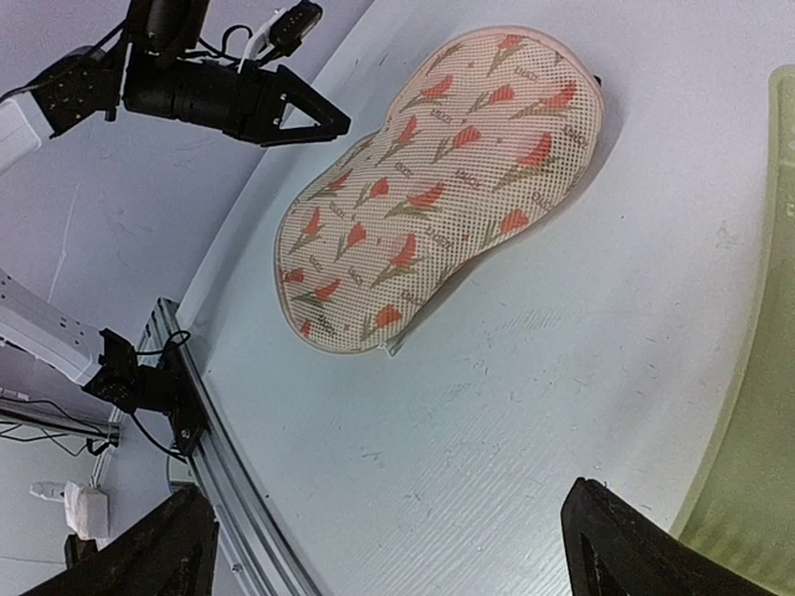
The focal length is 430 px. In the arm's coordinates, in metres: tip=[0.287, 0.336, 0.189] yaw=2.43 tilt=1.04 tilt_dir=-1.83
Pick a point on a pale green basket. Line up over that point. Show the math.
Pale green basket: at (733, 496)
Spot straight below the gripper: (578, 480)
Offset right in the image: about 0.097 m
Offset up in the image: about -0.027 m
Image right, in the arm's axes = (cos(yaw), sin(yaw)) = (cos(2.43), sin(2.43)) = (-0.757, 0.653)
Image up, in the arm's axes = (-sin(yaw), cos(yaw)) = (-0.653, -0.757)
Move = offset right * image right + offset up * image up = 0.097 * (-0.757, 0.653) + (-0.027) * (-0.653, -0.757) = (-0.056, 0.084) m
Target = tip + move = (0.287, 0.336) + (-0.056, 0.084) = (0.231, 0.420) m
Distance to move = sqrt((-0.056)^2 + 0.084^2) = 0.101 m
Lined up to begin with (within 0.02 m)? 0.101 >= 0.02, so no
